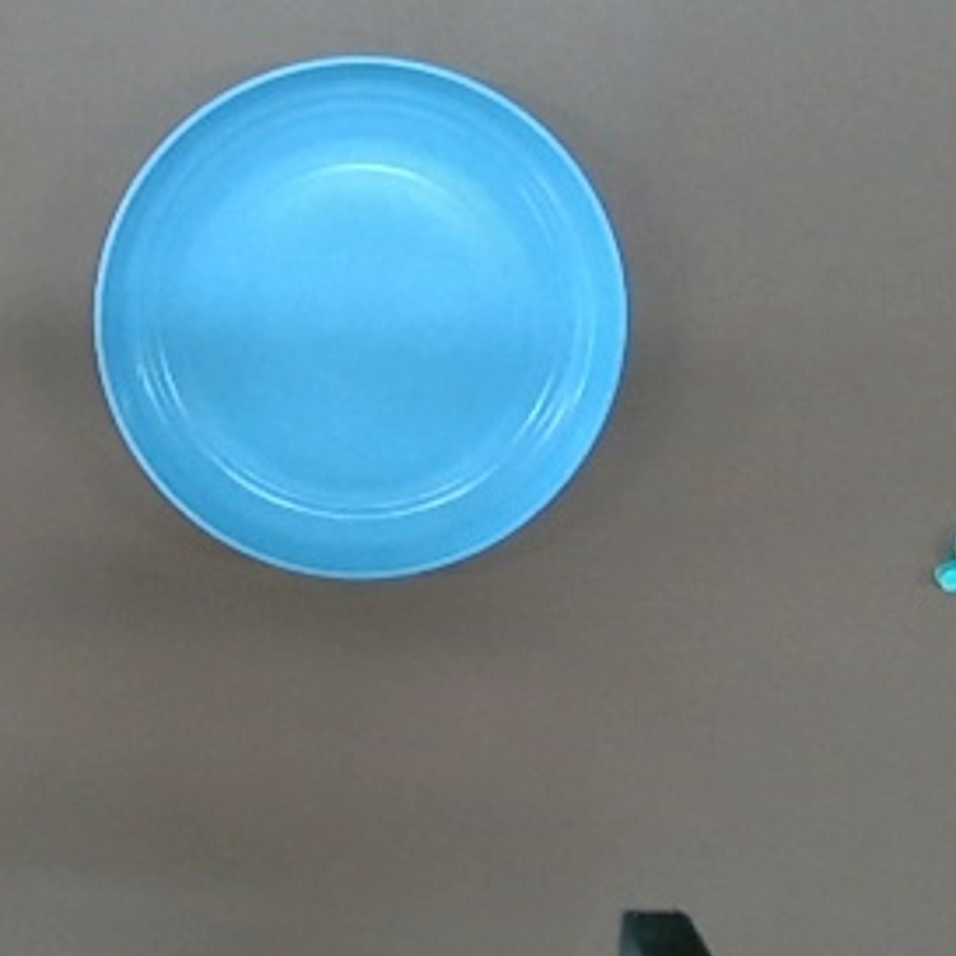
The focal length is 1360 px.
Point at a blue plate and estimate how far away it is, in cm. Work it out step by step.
Pixel: (362, 274)
Endpoints: (96, 316), (625, 316)
Size in the image = 625 - 96 = 529 px
True size ≈ 19.6 cm
Depth = focal length * true size / size in the image = 1360 * 19.6 / 529 = 50.4 cm
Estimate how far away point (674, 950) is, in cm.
13.7
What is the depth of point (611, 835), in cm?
58.1
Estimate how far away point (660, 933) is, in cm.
14.3
